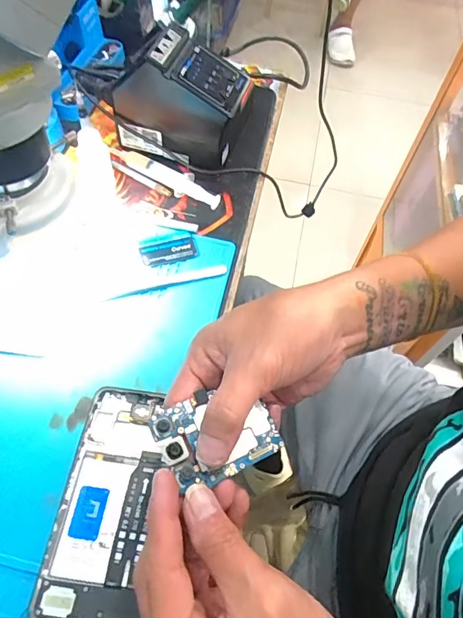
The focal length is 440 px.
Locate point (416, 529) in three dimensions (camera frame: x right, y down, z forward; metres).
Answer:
(0.126, 0.151, 0.301)

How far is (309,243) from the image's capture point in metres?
1.55

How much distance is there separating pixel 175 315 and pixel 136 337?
0.04 m

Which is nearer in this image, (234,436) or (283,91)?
(234,436)

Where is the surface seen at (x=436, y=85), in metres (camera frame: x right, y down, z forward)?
(0.856, -0.932, 1.832)

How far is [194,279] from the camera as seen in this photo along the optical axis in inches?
16.63

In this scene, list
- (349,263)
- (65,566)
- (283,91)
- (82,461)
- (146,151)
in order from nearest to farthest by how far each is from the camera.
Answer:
(65,566) < (82,461) < (146,151) < (283,91) < (349,263)

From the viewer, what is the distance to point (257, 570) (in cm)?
19.7

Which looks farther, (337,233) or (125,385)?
(337,233)

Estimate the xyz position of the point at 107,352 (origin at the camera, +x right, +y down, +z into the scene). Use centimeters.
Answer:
(-10.6, 3.7, 37.9)

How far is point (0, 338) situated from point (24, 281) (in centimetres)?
6.0

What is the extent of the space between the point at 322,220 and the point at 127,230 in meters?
1.16

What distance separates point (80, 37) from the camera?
53.6cm

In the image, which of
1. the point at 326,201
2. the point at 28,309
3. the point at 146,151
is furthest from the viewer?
the point at 326,201

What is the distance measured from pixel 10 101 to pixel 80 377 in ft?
0.69

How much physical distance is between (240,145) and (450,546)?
1.489 ft

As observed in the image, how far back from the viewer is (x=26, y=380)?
1.191ft

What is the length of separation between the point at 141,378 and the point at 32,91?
0.714 feet

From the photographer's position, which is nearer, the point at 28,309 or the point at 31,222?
the point at 31,222

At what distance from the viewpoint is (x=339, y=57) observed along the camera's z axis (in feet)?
6.09

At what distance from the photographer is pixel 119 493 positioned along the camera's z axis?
0.32 meters

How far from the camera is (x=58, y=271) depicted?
41.8 cm

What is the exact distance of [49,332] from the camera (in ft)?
1.26
